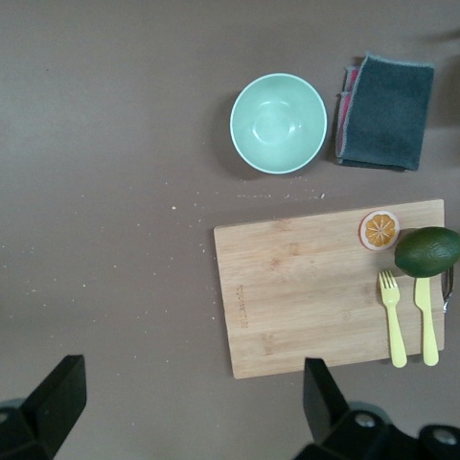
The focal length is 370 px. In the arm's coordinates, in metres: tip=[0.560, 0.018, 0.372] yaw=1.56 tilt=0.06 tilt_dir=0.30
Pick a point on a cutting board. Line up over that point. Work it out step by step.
Cutting board: at (300, 289)
Spot straight below the gripper: (207, 228)
Offset right in the image: about 0.132 m
Offset up in the image: about -0.092 m
Image right, in the arm's axes = (cos(yaw), sin(yaw)) = (cos(1.56), sin(1.56)) = (0.011, 1.000)
Image up, in the arm's axes = (-sin(yaw), cos(yaw)) = (-1.000, 0.011)
Move = offset right * image right + offset up * image up = 0.132 * (0.011, 1.000) + (-0.092) * (-1.000, 0.011) = (0.093, 0.131) m
Goal = tip + move = (0.560, 0.018) + (0.093, 0.131) = (0.653, 0.149) m
Distance to move = sqrt(0.093^2 + 0.131^2) = 0.161 m
Already lined up (within 0.02 m)? 0.161 >= 0.02, so no
